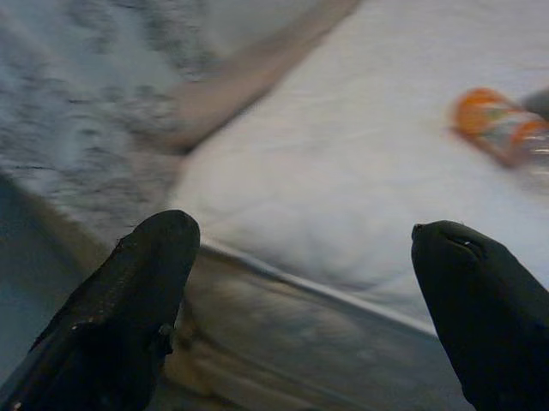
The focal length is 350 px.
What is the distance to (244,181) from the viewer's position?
432 millimetres

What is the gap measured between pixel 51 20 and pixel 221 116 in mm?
241

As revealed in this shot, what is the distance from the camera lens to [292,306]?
15.62 inches

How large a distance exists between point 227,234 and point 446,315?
1.087ft

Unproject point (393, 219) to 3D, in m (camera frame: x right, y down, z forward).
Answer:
(0.120, 0.013, 0.361)

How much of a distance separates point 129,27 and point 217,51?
14.6 centimetres

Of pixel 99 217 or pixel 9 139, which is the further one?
pixel 99 217

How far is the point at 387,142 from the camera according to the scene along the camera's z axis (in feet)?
1.494

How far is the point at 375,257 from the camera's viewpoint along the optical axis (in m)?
0.346

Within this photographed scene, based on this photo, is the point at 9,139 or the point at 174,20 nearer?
the point at 9,139

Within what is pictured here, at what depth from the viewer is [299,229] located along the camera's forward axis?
378 millimetres

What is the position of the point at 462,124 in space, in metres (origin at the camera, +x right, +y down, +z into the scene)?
(0.233, -0.104, 0.437)

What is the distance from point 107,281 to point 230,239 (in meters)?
0.334

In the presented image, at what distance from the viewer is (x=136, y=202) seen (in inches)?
15.00

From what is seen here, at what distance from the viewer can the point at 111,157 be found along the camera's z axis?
14.23 inches

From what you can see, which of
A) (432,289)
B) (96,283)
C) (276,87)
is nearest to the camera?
(96,283)

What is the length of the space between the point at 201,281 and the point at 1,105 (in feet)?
0.904

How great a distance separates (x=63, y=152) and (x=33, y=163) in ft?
0.088

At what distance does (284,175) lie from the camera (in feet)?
1.403

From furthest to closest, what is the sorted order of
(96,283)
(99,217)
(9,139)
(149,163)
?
(149,163) → (99,217) → (9,139) → (96,283)

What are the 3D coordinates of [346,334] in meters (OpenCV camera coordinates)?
(0.075, 0.139, 0.382)

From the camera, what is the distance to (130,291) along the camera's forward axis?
0.065 metres
